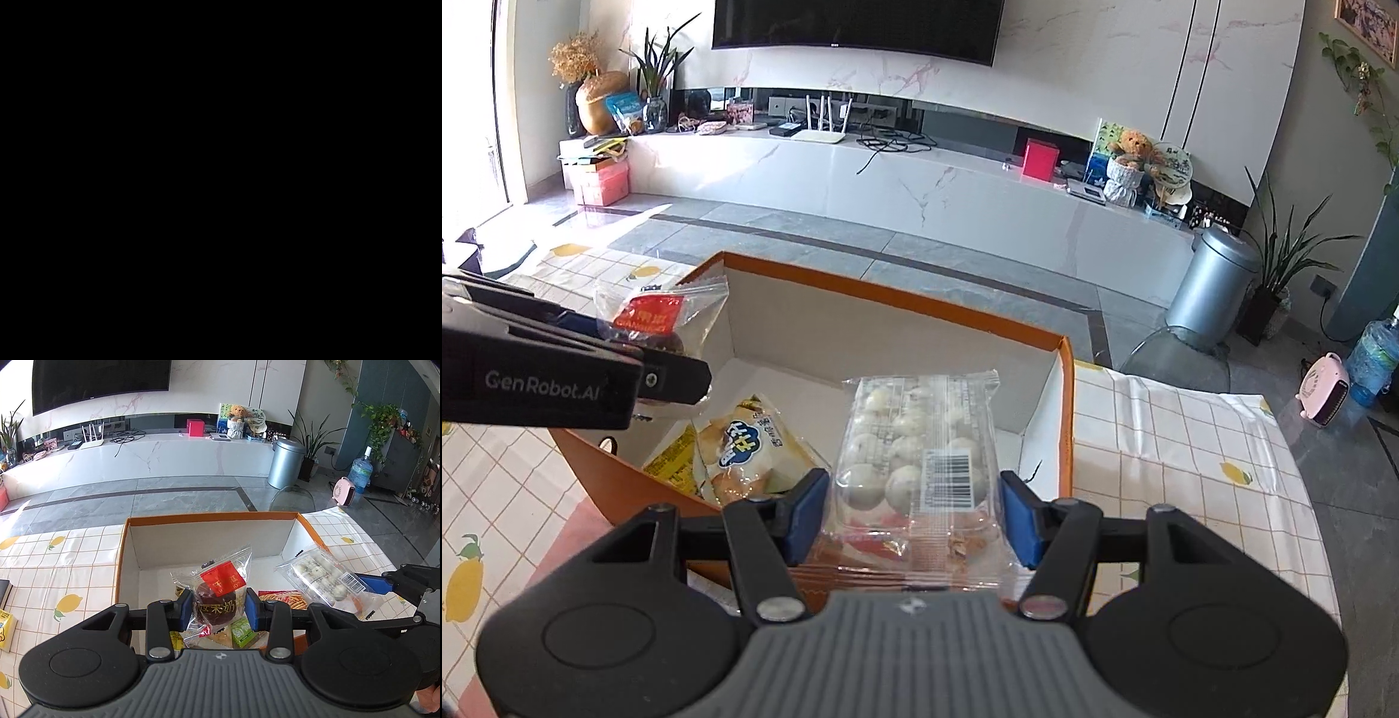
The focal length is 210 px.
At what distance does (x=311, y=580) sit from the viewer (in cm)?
17.8

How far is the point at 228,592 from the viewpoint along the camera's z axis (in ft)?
0.425

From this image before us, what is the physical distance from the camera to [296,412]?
1558 millimetres

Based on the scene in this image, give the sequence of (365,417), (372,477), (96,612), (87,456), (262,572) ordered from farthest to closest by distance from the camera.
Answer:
(372,477)
(365,417)
(87,456)
(262,572)
(96,612)

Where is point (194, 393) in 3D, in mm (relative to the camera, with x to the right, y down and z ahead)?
(-208, -1186, 1287)

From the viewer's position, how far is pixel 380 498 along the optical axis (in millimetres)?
2065

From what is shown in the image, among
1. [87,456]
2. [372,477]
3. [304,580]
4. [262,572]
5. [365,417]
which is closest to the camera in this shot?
[304,580]

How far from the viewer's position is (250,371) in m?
1.221

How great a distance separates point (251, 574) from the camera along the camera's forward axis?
369 mm

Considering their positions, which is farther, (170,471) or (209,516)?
(170,471)

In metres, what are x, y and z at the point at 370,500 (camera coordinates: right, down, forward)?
(1.752, -0.521, 1.903)

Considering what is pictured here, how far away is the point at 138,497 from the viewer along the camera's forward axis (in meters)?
1.256

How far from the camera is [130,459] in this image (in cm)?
131.8

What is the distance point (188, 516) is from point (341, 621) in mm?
254

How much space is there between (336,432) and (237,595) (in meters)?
2.424

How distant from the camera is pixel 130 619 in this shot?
0.089m

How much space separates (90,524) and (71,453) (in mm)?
669

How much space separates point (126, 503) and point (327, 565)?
1270 mm

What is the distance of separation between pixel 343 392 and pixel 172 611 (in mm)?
2462

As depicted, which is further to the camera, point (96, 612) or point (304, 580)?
point (96, 612)

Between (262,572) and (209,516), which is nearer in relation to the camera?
(209,516)

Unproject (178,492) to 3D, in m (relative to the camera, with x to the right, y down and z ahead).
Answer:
(-0.291, -0.352, 1.351)

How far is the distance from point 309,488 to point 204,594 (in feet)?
6.150
